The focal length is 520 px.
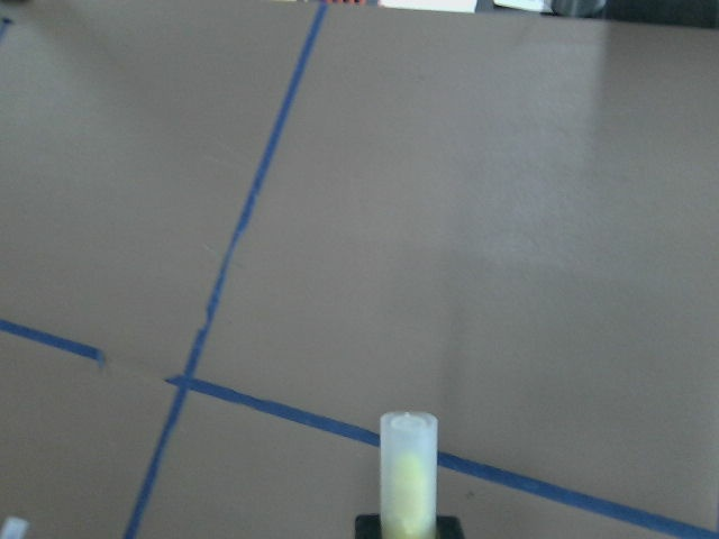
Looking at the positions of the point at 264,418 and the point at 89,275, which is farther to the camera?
the point at 89,275

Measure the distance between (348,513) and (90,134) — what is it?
1.500 feet

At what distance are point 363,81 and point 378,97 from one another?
2.5 centimetres

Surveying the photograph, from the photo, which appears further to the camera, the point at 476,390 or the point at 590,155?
the point at 590,155

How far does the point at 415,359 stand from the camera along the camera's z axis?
1.327 feet

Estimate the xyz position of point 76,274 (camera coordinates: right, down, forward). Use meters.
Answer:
(-0.270, 0.006, 0.493)

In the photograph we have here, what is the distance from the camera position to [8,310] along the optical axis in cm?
49.5

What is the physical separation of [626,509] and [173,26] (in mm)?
622

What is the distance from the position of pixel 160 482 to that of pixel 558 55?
49.9 centimetres

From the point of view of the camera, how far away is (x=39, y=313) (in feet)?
1.60

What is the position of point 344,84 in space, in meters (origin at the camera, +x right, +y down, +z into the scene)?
(-0.016, -0.178, 0.505)

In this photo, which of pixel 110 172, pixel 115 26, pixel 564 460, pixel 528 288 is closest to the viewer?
pixel 564 460

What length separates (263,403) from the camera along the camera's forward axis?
0.42 meters

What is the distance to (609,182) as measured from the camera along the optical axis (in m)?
0.42

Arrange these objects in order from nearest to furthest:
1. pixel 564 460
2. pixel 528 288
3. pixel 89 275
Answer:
pixel 564 460, pixel 528 288, pixel 89 275

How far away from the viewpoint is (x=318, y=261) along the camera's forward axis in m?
0.45

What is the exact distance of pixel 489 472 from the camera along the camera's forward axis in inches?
14.48

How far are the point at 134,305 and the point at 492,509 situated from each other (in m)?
0.34

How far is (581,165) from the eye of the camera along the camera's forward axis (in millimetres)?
430

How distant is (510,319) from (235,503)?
253 mm

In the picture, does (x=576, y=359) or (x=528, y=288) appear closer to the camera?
(x=576, y=359)

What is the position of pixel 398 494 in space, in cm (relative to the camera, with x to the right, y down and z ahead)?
(0.9, 5.6, 12.8)

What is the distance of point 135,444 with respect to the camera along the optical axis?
1.398 feet
